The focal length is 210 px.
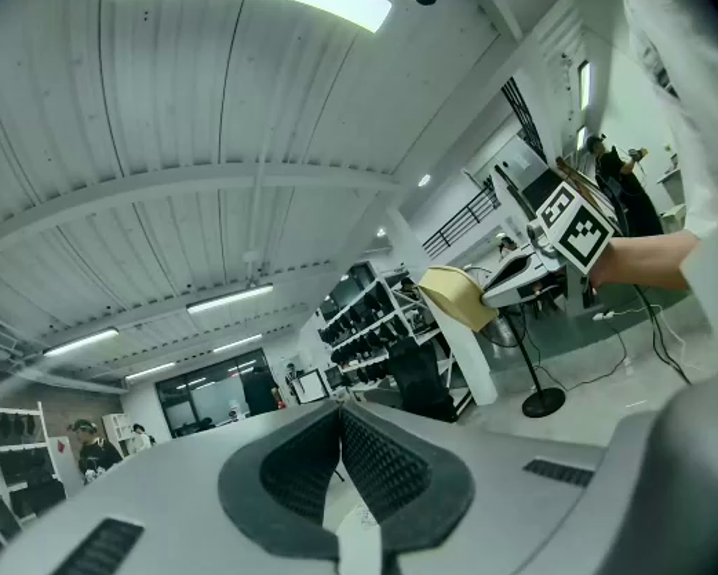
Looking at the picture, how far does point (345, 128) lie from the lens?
166.7 centimetres

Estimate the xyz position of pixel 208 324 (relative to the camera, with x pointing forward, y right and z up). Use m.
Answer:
(3.793, -3.234, -0.793)

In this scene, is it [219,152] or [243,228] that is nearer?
[219,152]

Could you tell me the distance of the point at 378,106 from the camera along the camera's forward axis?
62.14 inches

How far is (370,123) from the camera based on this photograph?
67.62 inches

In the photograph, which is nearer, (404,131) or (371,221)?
(404,131)

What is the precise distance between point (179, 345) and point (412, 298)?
499.5 cm

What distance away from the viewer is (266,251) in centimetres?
273.6

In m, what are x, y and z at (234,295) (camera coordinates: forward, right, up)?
(2.548, -1.688, -0.104)

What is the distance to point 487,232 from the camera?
25.202 feet

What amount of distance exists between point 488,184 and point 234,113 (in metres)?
10.228

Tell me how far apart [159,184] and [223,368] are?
5.417 m

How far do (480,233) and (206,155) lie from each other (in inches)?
356.31

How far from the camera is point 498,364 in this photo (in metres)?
2.329

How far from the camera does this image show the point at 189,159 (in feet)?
3.784

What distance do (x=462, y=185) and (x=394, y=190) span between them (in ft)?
24.070

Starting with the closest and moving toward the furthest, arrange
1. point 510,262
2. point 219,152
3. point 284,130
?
1. point 510,262
2. point 219,152
3. point 284,130

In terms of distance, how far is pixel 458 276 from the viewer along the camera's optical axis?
0.351 m

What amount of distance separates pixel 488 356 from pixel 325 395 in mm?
2380

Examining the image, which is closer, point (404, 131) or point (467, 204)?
point (404, 131)

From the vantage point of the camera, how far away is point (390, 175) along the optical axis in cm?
255.9

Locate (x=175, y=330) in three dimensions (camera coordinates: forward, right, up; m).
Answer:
(3.201, -3.634, -0.834)

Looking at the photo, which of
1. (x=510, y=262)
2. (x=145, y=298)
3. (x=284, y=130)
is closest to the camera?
(x=510, y=262)
